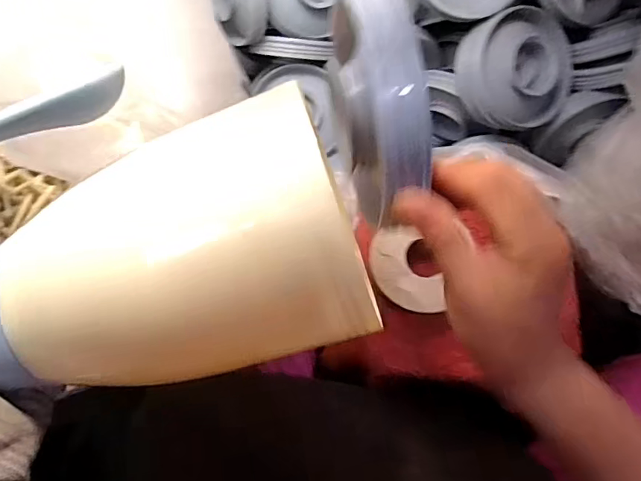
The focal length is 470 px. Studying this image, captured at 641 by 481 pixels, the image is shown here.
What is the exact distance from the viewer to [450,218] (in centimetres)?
22.5

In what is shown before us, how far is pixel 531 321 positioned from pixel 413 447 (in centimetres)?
29.2

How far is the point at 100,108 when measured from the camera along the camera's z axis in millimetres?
219

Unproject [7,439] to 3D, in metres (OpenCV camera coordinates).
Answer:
(-0.165, 0.104, 0.249)

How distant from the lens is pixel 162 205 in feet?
0.751

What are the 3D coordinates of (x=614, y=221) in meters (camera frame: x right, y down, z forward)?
(0.288, -0.019, 0.464)

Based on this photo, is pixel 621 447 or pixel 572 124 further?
pixel 572 124

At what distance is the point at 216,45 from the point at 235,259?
333mm

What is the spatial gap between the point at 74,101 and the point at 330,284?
0.145 meters

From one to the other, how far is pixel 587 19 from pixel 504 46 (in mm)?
175

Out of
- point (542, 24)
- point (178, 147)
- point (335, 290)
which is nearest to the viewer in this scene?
point (335, 290)

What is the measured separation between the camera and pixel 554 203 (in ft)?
1.604

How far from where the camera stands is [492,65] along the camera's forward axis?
0.514 meters

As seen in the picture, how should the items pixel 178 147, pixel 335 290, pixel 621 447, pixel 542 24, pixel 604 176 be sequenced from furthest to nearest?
pixel 542 24
pixel 604 176
pixel 621 447
pixel 178 147
pixel 335 290

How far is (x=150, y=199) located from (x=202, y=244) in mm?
35

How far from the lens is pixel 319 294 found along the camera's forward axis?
212 mm

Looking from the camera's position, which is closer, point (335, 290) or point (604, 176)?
point (335, 290)

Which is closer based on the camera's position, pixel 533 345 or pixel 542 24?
pixel 533 345

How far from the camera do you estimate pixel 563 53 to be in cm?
54.4

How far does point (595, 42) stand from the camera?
54.3 centimetres

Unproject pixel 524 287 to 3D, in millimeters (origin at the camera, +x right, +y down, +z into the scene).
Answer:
(95, 22, 223)

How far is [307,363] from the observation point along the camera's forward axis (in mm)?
428

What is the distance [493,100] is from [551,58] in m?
0.085
